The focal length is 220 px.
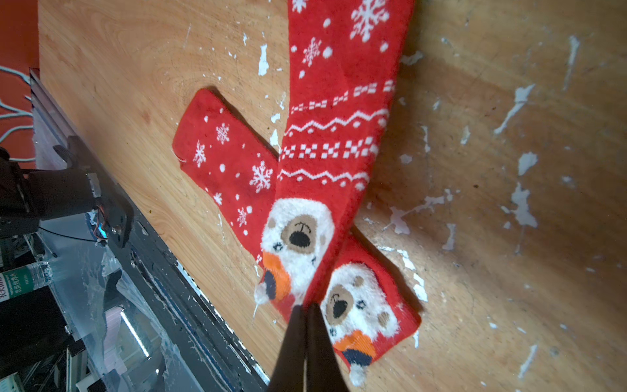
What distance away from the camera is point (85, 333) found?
517 mm

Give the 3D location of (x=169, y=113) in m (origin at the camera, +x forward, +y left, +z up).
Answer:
(0.230, 0.143, 0.076)

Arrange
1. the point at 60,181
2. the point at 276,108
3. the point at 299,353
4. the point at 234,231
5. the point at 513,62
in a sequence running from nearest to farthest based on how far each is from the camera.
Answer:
the point at 299,353, the point at 513,62, the point at 276,108, the point at 234,231, the point at 60,181

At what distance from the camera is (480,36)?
0.338 ft

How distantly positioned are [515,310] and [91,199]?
0.470m

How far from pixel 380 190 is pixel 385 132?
3.2 cm

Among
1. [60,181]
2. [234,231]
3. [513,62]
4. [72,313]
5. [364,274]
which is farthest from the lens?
[72,313]

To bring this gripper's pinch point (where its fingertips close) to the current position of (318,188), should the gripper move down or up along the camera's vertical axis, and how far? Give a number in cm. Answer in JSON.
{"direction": "up", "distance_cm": 5.2}

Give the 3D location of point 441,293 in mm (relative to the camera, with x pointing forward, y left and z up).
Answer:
(127, -78, -55)

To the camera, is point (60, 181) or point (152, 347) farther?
point (152, 347)

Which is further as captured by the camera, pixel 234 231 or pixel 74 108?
pixel 74 108

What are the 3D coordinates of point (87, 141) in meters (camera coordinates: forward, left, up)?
(0.347, 0.347, 0.074)

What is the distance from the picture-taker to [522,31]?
3.78 inches

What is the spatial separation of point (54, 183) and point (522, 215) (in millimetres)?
474

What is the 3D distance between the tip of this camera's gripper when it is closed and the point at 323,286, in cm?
1.4

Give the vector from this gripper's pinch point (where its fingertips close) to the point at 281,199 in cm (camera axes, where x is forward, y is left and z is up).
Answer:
(4.4, 1.7, 4.6)

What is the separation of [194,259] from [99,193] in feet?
0.688

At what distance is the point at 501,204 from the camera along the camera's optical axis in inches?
4.25

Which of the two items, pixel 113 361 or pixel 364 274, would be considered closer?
pixel 364 274

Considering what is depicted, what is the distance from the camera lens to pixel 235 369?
0.239m

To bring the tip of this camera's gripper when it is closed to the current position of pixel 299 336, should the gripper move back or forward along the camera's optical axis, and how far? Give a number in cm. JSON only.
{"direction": "back", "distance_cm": 2.1}

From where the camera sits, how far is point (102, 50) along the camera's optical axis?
281 millimetres

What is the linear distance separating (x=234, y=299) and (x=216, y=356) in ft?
0.298

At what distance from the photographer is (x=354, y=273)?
0.473 ft

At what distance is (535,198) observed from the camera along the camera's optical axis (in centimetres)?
10.2

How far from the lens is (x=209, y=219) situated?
0.222 m

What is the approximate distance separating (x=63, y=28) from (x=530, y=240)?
1.916 ft
